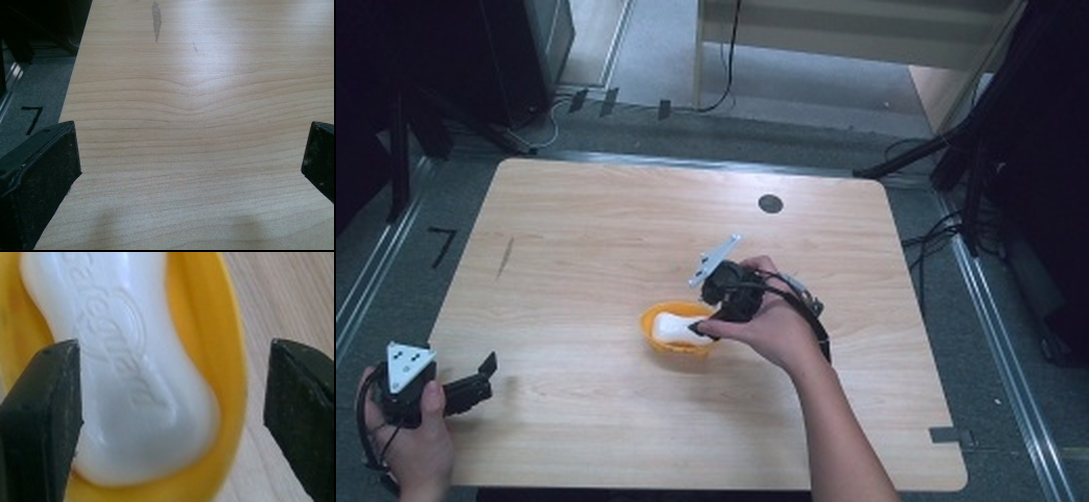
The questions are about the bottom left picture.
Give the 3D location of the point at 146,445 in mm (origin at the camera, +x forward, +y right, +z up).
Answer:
(116, -6, -19)

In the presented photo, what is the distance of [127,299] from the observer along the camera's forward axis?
0.128 metres

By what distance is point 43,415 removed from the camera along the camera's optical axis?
0.229 feet

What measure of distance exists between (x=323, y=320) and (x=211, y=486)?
105 mm

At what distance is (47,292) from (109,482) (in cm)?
6.3

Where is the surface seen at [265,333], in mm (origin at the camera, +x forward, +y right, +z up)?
(185, 44, 20)

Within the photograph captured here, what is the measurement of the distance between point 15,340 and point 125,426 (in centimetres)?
4.9

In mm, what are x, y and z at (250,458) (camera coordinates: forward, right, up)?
(176, 35, -34)

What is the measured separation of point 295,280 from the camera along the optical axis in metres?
0.191

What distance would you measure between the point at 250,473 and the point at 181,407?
67 millimetres

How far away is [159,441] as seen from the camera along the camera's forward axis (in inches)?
4.86

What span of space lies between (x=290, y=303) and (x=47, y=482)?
0.149m

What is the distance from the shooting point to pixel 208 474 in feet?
0.413

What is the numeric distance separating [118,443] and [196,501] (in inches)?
1.34

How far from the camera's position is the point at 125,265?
0.424 ft

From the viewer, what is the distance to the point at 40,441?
0.070 m

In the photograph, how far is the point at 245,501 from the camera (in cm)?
17.3

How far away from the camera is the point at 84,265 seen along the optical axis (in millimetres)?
128
